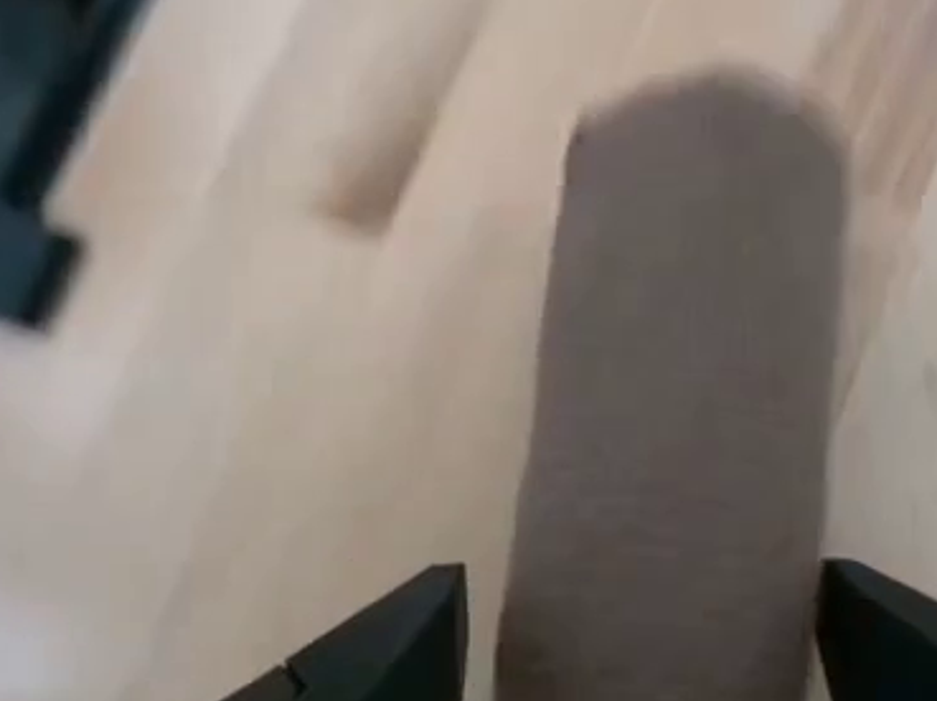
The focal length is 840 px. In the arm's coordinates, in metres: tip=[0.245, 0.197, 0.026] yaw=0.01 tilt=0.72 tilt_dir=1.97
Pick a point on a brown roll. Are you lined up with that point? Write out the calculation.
Brown roll: at (671, 476)
Going straight down, the gripper lands at: (646, 604)
Error right in the picture ≈ 0.004 m
Error up in the picture ≈ 0.017 m
Picture right, in the arm's axes = (cos(yaw), sin(yaw)) = (cos(0.01), sin(0.01)) = (1.000, 0.010)
Picture up, in the arm's axes = (-sin(yaw), cos(yaw)) = (-0.010, 1.000)
Move = error right * picture right + error up * picture up = 0.004 * (1.000, 0.010) + 0.017 * (-0.010, 1.000) = (0.004, 0.017) m
New position = tip + move = (0.245, 0.197) + (0.004, 0.017) = (0.249, 0.214) m
Length of the move = sqrt(0.004^2 + 0.017^2) = 0.017 m
Lined up (within 0.02 m)? 0.017 < 0.02, so yes
